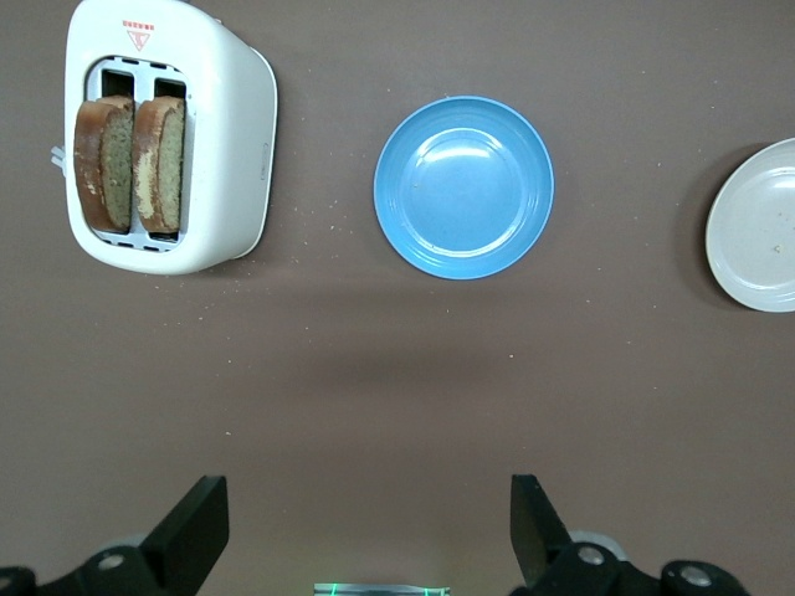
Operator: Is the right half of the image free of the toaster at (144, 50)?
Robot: yes
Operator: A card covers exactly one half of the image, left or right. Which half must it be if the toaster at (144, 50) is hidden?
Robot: left
